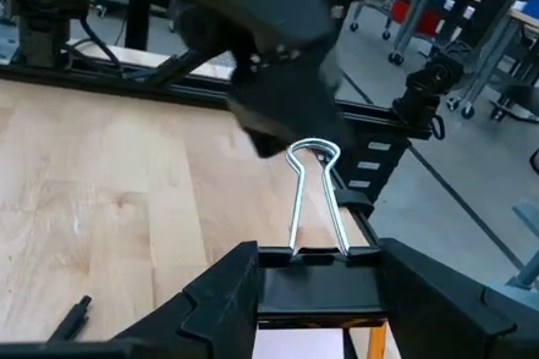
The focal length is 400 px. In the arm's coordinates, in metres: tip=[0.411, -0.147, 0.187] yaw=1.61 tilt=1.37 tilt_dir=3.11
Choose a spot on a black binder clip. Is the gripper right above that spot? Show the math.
Black binder clip: pixel (319, 282)
Going straight down, the gripper lands at: (316, 252)
Offset right in the picture ≈ 0.000 m
Offset up in the picture ≈ -0.012 m
Picture right, in the arm's axes = (cos(yaw), sin(yaw)) = (cos(1.61), sin(1.61)) = (-0.039, 0.999)
Picture up, in the arm's axes = (-sin(yaw), cos(yaw)) = (-0.999, -0.039)
Move = offset right × picture right + offset up × picture up = 0.000 × (-0.039, 0.999) + (-0.012) × (-0.999, -0.039) = (0.012, 0.000) m
Goal = tip + move = (0.411, -0.147) + (0.012, 0.000) = (0.423, -0.147) m
Distance to move = √(0.012² + 0.000²) = 0.012 m
Lined up (within 0.02 m)? 0.012 < 0.02, so yes
